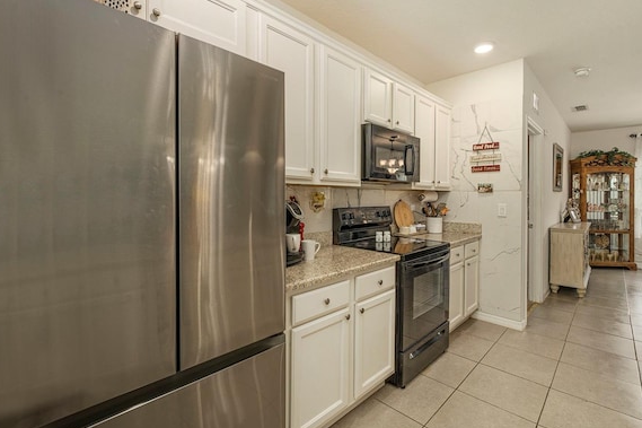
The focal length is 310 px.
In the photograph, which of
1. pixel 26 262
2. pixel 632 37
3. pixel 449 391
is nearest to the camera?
pixel 26 262

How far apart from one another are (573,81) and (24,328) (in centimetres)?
494

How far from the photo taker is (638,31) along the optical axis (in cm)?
240

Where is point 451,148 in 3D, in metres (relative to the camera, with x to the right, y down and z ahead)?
(1.47, -0.74, 3.39)

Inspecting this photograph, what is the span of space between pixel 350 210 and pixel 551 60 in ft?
8.42

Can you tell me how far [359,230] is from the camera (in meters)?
2.61

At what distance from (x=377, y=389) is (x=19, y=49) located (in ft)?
7.70

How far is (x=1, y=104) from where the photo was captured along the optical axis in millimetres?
680

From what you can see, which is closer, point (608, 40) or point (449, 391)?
point (449, 391)

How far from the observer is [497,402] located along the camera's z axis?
1.98 meters

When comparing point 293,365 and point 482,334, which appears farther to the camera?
point 482,334

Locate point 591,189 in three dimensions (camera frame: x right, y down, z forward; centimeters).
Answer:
(507, -47, 560)

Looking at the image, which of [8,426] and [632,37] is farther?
[632,37]

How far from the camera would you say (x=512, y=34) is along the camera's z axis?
2.47m

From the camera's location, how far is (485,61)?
298cm

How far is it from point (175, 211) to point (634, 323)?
4408 mm

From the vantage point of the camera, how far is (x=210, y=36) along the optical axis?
56.4 inches

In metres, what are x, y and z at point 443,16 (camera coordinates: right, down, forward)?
(0.93, -1.49, 2.24)

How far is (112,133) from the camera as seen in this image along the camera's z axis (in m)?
0.82

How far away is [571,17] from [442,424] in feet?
9.80

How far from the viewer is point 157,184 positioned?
90 cm

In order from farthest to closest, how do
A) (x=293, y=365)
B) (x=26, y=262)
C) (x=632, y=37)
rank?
(x=632, y=37) > (x=293, y=365) > (x=26, y=262)

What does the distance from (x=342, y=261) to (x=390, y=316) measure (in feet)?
1.74
